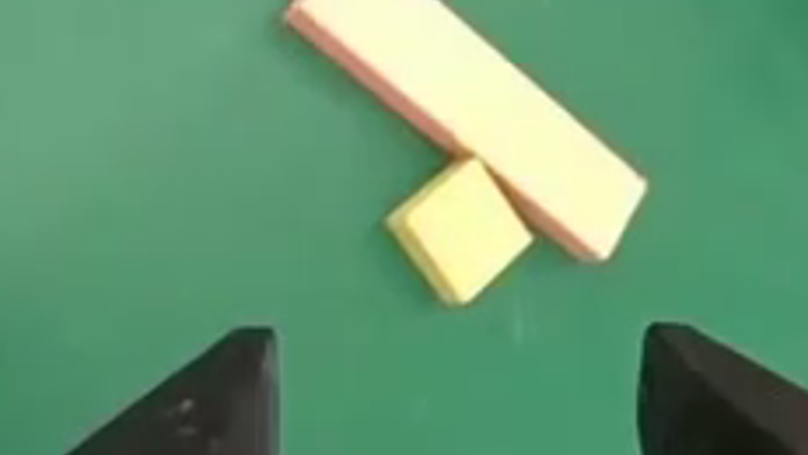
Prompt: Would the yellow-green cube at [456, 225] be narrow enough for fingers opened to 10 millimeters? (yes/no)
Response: No.

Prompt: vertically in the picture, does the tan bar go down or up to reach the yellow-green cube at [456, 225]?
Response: down

